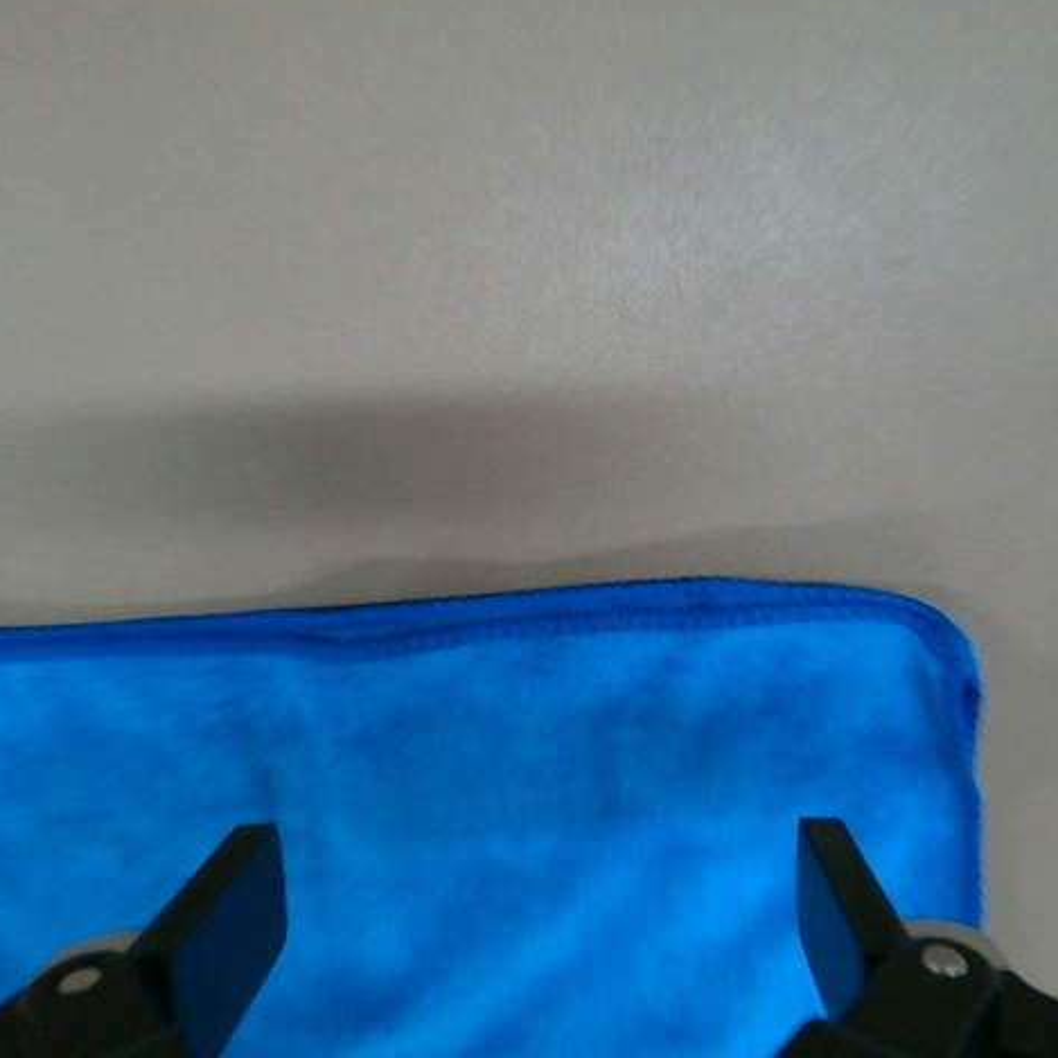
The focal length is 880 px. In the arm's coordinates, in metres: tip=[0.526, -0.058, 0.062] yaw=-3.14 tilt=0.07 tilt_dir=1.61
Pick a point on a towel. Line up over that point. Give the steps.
Towel: at (535, 797)
Where the gripper would land: (553, 711)
Error right in the image: about -0.005 m
Error up in the image: about -0.024 m
Image right, in the arm's axes = (cos(yaw), sin(yaw)) = (cos(-3.14), sin(-3.14)) = (-1.000, -0.002)
Image up, in the arm's axes = (-sin(yaw), cos(yaw)) = (0.002, -1.000)
Move = error right * image right + error up * image up = -0.005 * (-1.000, -0.002) + (-0.024) * (0.002, -1.000) = (0.005, 0.024) m
Goal = tip + move = (0.526, -0.058) + (0.005, 0.024) = (0.531, -0.034) m
Distance to move = sqrt(0.005^2 + 0.024^2) = 0.025 m
Already lined up (within 0.02 m)? 0.025 >= 0.02, so no
